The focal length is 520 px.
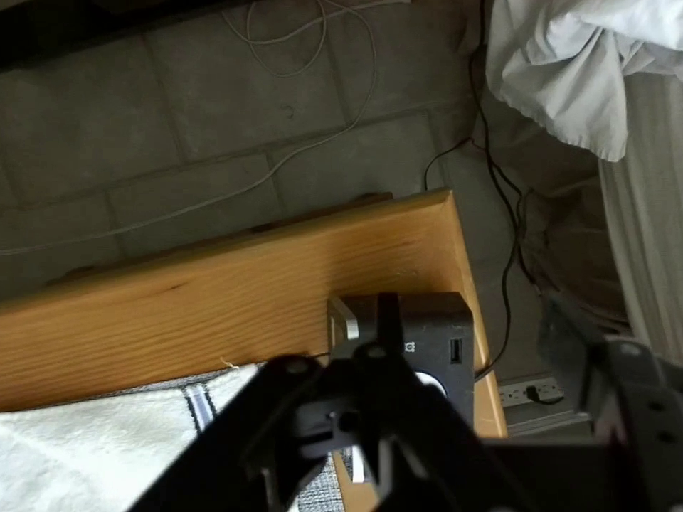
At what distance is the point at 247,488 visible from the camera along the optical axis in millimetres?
87

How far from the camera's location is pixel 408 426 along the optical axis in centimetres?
9.1

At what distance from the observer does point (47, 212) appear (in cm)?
102.2

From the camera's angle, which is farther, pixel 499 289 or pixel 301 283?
pixel 499 289

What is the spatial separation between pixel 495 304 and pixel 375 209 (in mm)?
769

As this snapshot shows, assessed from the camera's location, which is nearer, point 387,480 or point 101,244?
point 387,480

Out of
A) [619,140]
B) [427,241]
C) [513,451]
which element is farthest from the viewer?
[619,140]

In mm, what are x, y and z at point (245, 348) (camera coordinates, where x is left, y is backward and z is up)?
(63, -348, -61)

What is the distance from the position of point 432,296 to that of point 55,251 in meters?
0.937

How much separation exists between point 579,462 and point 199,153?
3.223 ft

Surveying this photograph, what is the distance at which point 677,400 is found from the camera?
95mm

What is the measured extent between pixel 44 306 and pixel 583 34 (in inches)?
17.66

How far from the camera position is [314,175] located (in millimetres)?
1004

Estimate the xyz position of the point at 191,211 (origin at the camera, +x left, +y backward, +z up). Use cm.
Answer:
(28.4, -101.7, 8.4)

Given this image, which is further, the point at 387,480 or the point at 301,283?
the point at 301,283

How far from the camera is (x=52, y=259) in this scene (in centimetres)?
103.9

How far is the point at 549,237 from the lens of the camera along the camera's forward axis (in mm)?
874

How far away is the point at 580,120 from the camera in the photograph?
488 millimetres

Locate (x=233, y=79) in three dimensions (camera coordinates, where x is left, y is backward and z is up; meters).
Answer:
(0.193, -0.964, 0.320)

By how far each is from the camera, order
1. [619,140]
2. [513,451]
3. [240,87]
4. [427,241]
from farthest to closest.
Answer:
[240,87] > [619,140] > [427,241] > [513,451]

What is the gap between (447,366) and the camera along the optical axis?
27.5 cm

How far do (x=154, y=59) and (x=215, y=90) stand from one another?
0.115 metres
